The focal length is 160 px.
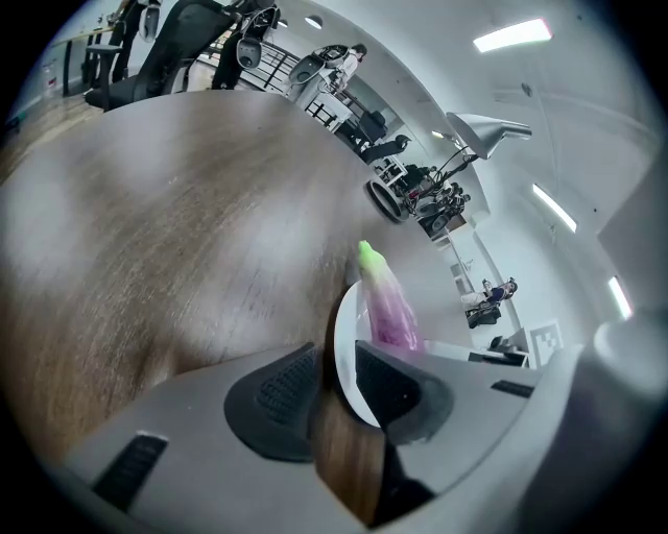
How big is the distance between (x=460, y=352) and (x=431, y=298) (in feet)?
0.74

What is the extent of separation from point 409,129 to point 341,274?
540.3cm

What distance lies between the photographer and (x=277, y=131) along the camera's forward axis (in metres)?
0.22

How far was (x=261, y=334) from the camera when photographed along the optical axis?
0.09 m

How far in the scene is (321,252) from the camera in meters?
0.17

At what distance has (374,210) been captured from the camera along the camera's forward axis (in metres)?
0.34

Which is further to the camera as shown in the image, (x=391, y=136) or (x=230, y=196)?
(x=391, y=136)

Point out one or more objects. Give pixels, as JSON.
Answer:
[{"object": "eggplant", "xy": [388, 301]}, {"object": "plate", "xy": [344, 349]}]

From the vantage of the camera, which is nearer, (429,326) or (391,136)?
(429,326)

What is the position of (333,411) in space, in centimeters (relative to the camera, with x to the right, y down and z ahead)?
(-0.3, 12.4, 10.7)

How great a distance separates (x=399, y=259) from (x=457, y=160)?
15.771 ft

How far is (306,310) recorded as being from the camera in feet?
0.41

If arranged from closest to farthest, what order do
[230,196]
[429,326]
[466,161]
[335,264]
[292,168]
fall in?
[230,196], [335,264], [292,168], [429,326], [466,161]

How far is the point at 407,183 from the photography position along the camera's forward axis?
12.005 ft

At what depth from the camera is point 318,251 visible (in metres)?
0.16

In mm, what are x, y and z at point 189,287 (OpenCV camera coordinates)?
(-89, 12, 75)

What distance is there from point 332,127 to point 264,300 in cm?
288.0

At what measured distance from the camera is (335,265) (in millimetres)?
173
